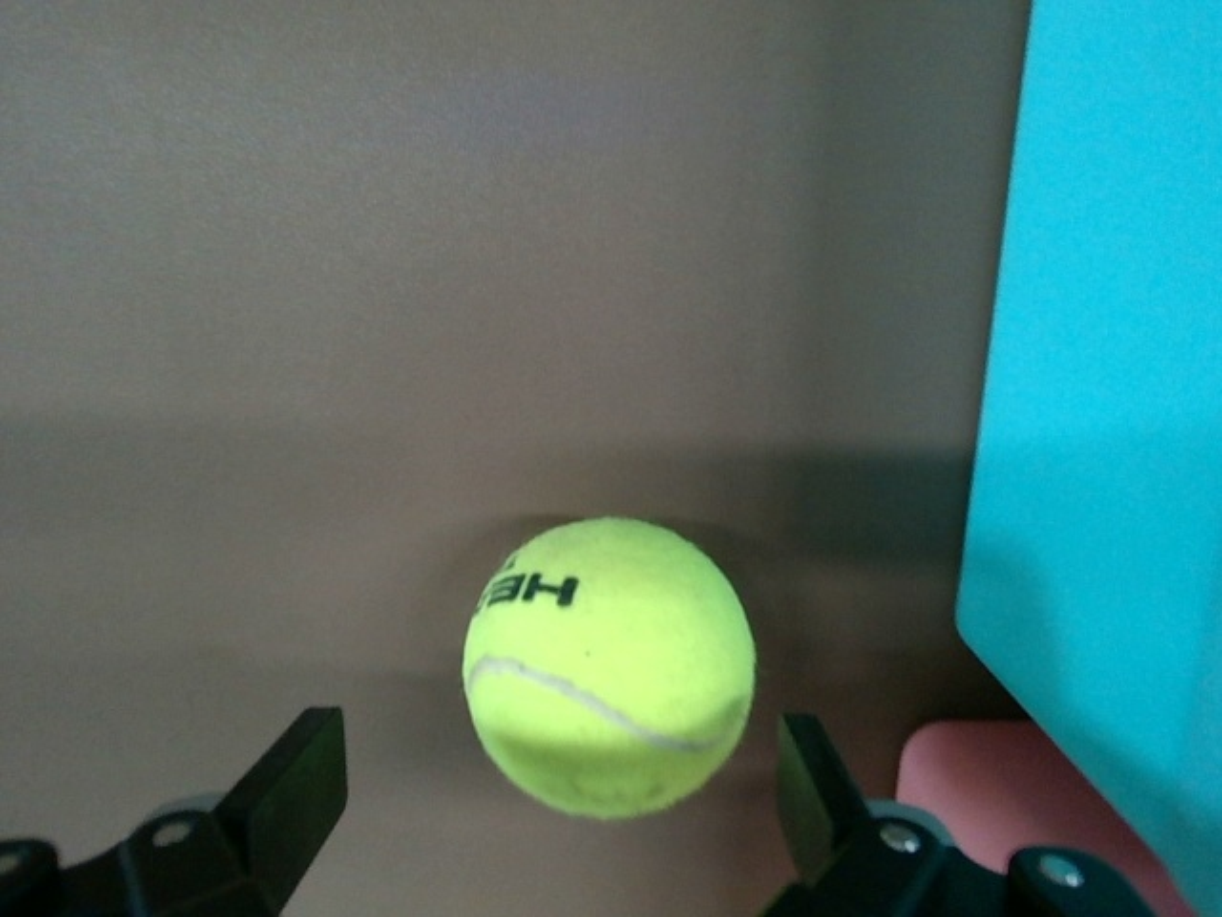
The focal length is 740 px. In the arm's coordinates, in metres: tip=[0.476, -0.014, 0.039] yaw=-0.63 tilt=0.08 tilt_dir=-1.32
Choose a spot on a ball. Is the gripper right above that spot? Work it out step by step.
Ball: at (610, 667)
Going straight down, the gripper lands at: (567, 730)
Gap right in the image ≈ 0.009 m
Gap up in the image ≈ 0.022 m
Image right, in the arm's axes = (cos(yaw), sin(yaw)) = (cos(-0.63), sin(-0.63)) = (0.808, -0.589)
Image up, in the arm's axes = (-sin(yaw), cos(yaw)) = (0.589, 0.808)
Move = gap right · image right + gap up · image up = 0.009 · (0.808, -0.589) + 0.022 · (0.589, 0.808) = (0.020, 0.012) m
Target = tip + move = (0.476, -0.014) + (0.020, 0.012) = (0.496, -0.002) m
Length of the move = √(0.020² + 0.012²) = 0.023 m
Lined up (within 0.02 m)? 0.023 ≥ 0.02, so no
